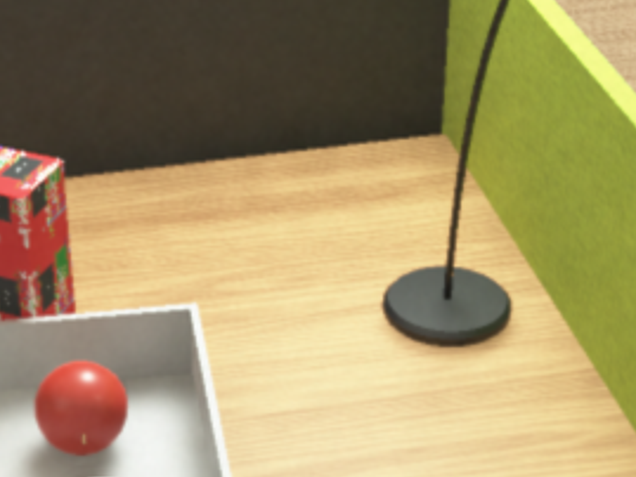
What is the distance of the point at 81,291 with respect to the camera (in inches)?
63.10

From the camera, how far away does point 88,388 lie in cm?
134.4

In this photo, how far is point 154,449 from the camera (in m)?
1.394

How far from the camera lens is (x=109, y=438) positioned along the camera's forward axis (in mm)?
1360

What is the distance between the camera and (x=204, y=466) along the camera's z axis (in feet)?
4.516

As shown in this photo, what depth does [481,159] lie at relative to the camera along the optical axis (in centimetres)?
176.1

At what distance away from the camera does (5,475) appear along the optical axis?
1.361m
